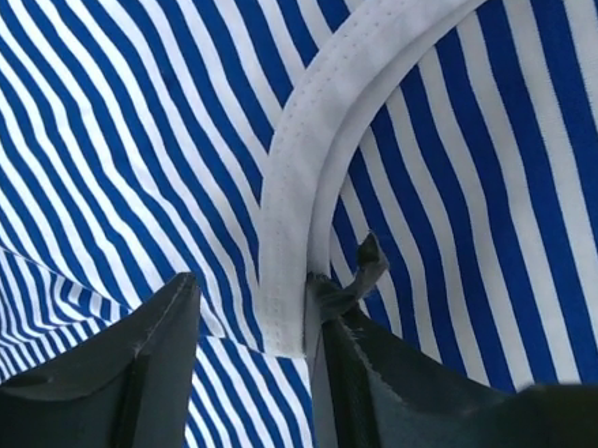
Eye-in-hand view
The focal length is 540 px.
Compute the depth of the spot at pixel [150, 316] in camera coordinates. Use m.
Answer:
0.104
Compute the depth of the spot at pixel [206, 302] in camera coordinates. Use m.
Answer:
0.168
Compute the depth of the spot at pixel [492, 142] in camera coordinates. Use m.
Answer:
0.116
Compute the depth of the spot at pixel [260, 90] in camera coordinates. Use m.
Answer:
0.130
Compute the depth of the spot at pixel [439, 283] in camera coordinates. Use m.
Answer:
0.136
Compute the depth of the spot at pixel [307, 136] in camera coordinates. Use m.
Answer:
0.121
